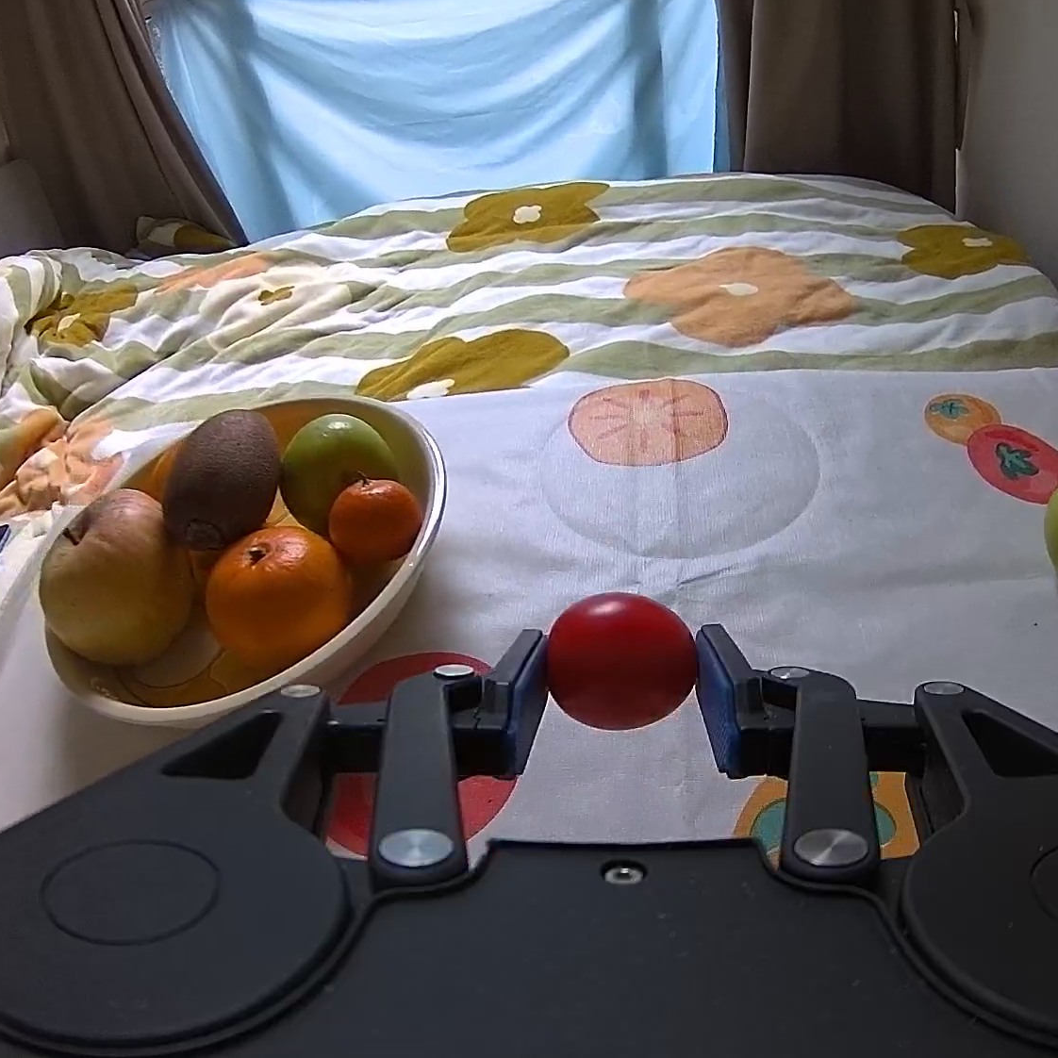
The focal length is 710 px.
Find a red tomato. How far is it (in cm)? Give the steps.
Position in the image: (622, 659)
Edges: (621, 594), (621, 729)
Span in pixels = 729 - 594 = 135 px
Real span ≈ 2.8 cm
Distance = focal length · real span / span in pixels = 710 · 2.8 / 135 = 14.7 cm
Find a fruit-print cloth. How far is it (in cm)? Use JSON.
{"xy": [858, 523], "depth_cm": 29.3}
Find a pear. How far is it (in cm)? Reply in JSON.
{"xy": [114, 579], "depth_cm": 21.1}
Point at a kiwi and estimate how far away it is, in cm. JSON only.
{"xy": [223, 476], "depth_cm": 23.8}
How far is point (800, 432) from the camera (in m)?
0.35
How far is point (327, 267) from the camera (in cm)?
107.6
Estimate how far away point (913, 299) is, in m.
0.84
